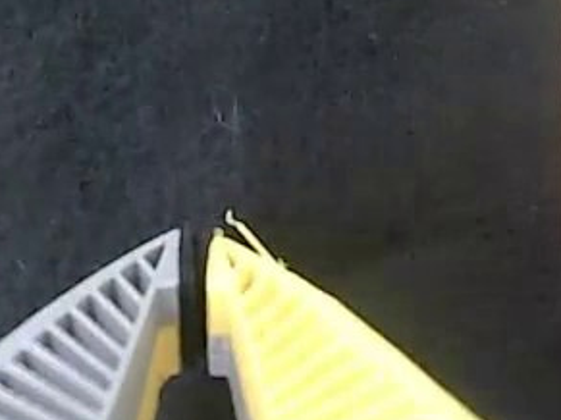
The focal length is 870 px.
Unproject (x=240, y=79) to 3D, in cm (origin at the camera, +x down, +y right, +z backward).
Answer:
(-2.1, -0.6, -13.7)

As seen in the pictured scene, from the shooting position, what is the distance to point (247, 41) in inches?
5.41

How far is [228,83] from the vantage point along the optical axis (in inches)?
5.41

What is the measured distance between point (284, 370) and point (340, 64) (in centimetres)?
5.5

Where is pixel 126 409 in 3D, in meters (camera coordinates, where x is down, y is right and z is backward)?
(0.022, -0.017, -0.099)

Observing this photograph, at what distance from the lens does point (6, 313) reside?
137 mm

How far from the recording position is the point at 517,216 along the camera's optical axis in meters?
0.137

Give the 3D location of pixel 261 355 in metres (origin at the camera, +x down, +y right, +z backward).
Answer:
(0.017, -0.002, -0.104)

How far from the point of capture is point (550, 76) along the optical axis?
0.137 metres

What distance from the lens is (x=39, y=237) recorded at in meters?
0.137

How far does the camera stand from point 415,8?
0.451ft

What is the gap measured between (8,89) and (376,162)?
0.060 meters

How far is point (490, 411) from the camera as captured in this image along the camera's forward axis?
0.450 ft

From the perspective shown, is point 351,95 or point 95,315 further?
point 351,95

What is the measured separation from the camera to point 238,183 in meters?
0.137

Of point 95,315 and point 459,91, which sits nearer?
point 95,315

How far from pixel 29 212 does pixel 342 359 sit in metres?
0.061

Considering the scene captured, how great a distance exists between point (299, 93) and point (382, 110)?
0.013 metres

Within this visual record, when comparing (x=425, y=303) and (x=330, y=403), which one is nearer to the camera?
(x=330, y=403)

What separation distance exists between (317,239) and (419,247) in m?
0.016
